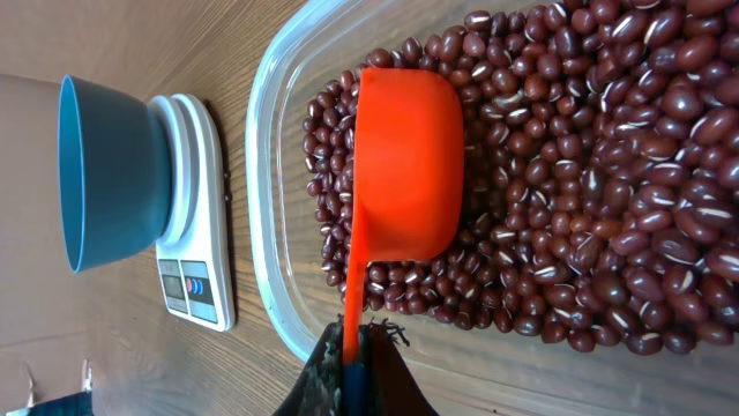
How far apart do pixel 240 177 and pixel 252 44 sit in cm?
10.6

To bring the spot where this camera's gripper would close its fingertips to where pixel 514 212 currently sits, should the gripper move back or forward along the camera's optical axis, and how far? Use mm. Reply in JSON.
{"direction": "forward", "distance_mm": 19}

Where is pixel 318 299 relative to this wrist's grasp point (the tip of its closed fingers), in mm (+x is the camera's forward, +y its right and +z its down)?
(145, -31, 25)

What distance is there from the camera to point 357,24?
0.370ft

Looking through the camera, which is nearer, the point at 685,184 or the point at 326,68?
the point at 685,184

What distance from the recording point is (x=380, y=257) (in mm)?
110

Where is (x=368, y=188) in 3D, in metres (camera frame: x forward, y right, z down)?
(0.099, 0.001, -0.005)

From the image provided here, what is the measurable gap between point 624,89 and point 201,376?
0.43m

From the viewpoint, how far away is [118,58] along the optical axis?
639mm

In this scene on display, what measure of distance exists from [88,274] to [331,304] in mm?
955

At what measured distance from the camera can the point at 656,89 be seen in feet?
0.28

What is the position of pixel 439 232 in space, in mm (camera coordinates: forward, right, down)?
(106, 21, 8)

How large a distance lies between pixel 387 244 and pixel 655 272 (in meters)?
0.06

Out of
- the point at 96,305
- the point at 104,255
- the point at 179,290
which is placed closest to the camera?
the point at 104,255

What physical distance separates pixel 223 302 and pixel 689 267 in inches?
12.18

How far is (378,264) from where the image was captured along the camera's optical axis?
14.0cm

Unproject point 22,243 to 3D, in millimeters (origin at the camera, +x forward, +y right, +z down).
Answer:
(866, -801, 86)

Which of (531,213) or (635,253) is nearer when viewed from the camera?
(635,253)

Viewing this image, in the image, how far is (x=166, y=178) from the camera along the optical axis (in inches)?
12.19

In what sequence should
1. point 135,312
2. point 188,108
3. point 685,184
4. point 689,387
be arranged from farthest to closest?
point 135,312, point 188,108, point 689,387, point 685,184

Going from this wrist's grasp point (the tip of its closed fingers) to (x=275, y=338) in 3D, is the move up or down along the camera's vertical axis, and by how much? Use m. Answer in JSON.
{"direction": "down", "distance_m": 0.063}

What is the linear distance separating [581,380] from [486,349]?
36 mm

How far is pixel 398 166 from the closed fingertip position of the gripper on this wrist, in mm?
46

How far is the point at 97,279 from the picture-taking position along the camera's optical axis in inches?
32.33

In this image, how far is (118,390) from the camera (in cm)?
68.5

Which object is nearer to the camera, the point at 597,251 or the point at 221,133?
the point at 597,251

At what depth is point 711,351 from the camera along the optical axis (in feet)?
0.35
